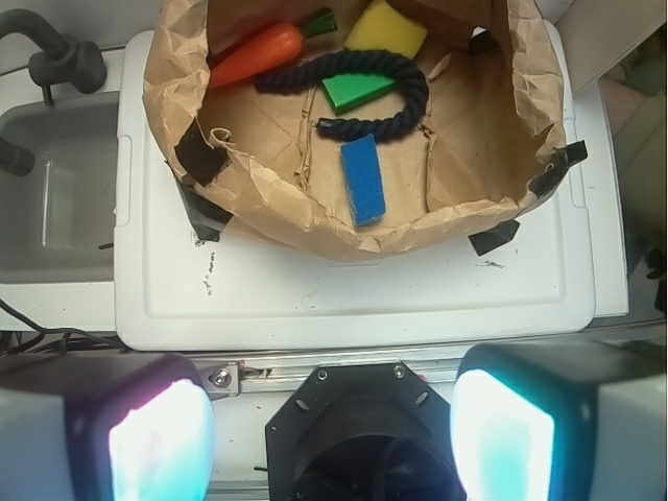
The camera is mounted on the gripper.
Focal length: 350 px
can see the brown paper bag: 1
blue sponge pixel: (362,177)
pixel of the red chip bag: Not found
